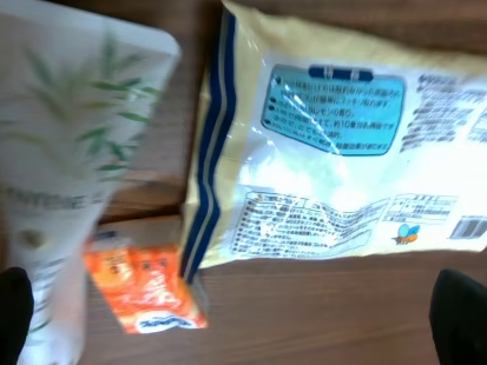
What's the sideways correction so the jaws line up with the barcode at <478, 229>? Give it in centimeters. Roughly is fine. Return JSON. Positive means left.
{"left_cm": -15}

Along the approach axis, how far is the barcode at <478, 229> ahead of the jaws? Give it in centimeters. Roughly is fine. Return JSON.
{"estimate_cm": 11}

